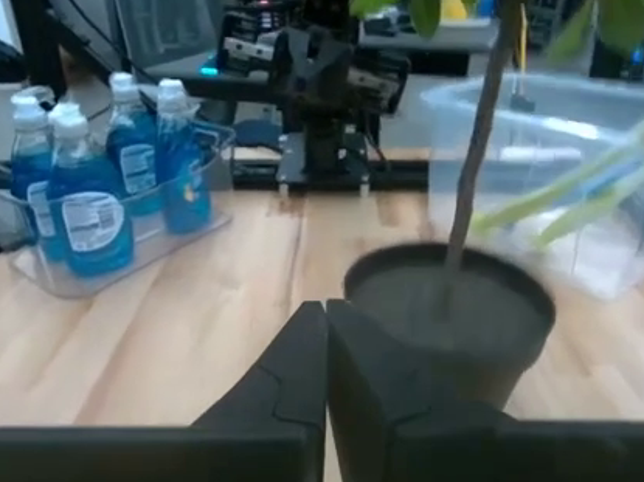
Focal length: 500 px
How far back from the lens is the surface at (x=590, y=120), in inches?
22.7 in
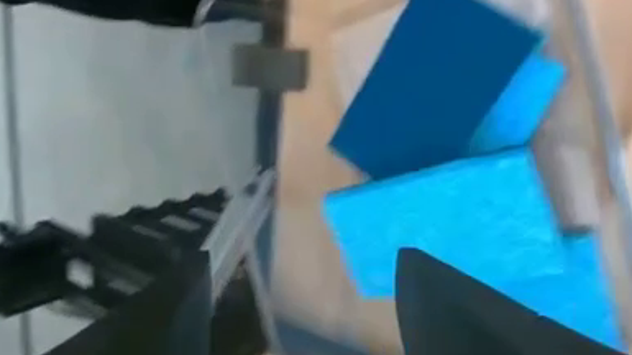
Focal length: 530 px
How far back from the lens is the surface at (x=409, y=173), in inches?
10.7 in
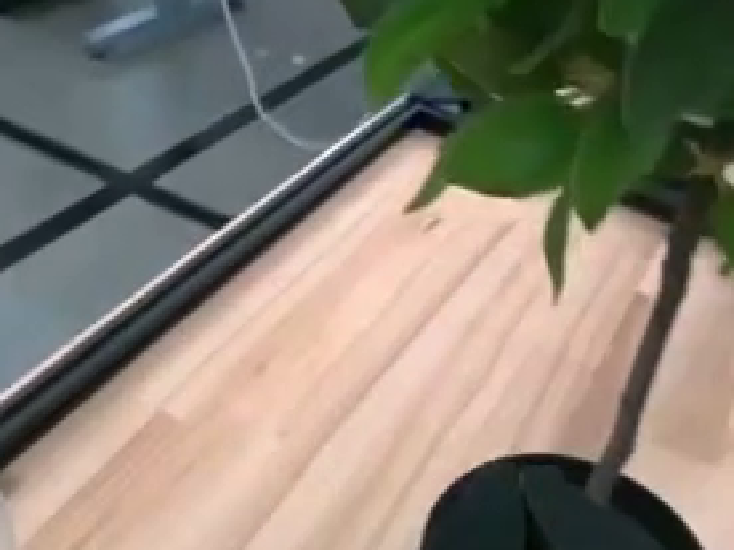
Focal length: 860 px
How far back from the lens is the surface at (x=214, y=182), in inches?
90.7 in
